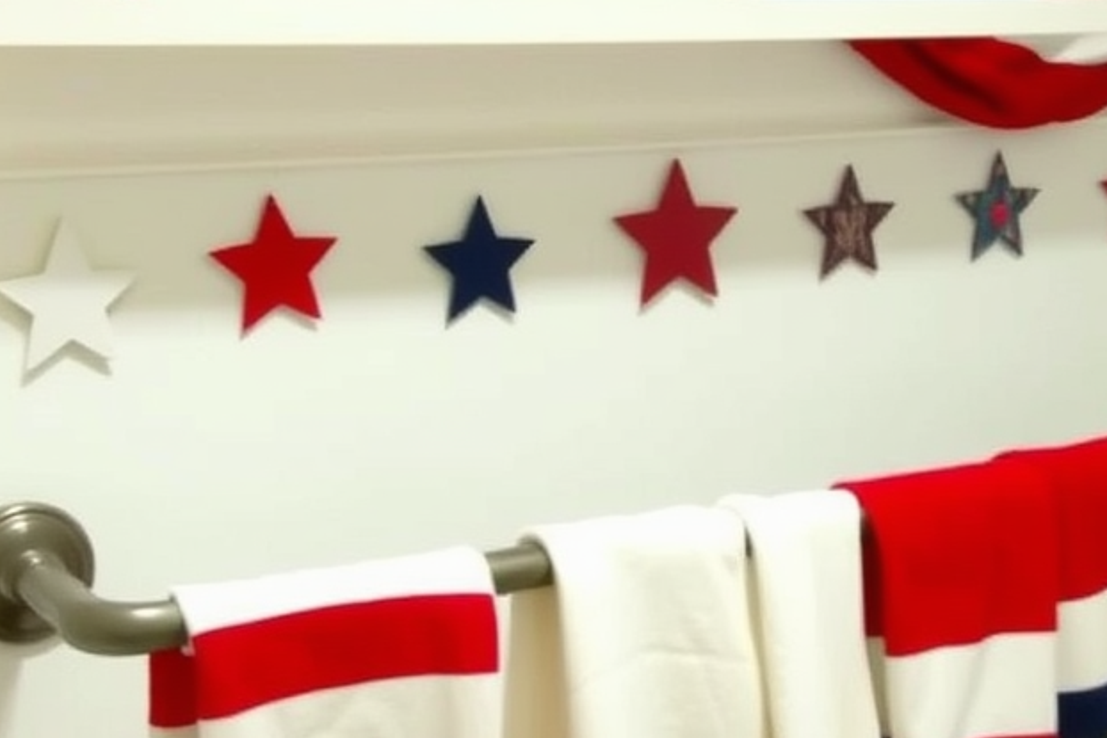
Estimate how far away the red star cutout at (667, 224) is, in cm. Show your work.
Edges: (675, 159), (675, 289)
True size ≈ 8.5 cm
Size in pixels = 289 − 159 = 130 px
Focal length ≈ 2140 px
Depth = focal length × true size ÷ size in pixels = 2140 × 8.5 ÷ 130 = 139.9 cm
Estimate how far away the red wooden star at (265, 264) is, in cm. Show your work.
Edges: (269, 195), (269, 319)
True size ≈ 7.2 cm
Size in pixels = 319 − 195 = 124 px
Depth = focal length × true size ÷ size in pixels = 2140 × 7.2 ÷ 124 = 124.3 cm
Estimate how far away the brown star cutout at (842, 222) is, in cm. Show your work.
Edges: (848, 165), (848, 266)
True size ≈ 7.0 cm
Size in pixels = 266 − 165 = 101 px
Depth = focal length × true size ÷ size in pixels = 2140 × 7.0 ÷ 101 = 148.3 cm
